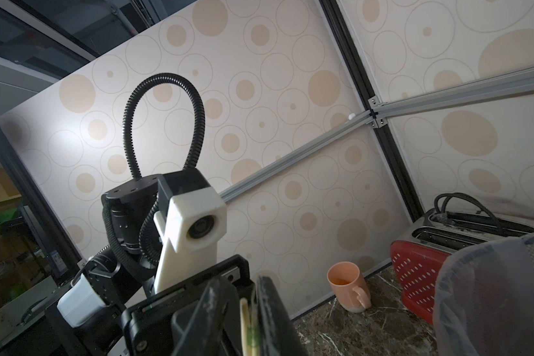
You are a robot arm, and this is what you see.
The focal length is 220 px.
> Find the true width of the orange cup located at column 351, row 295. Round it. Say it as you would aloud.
Nine centimetres
